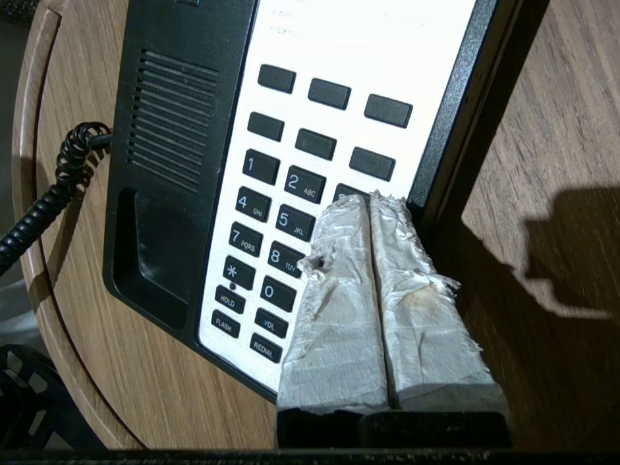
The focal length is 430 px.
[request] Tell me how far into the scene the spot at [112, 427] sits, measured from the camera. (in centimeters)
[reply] Approx. 27.3 cm.
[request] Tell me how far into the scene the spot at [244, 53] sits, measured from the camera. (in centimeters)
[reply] Approx. 16.0 cm.
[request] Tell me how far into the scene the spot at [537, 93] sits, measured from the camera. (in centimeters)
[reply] Approx. 14.9 cm.
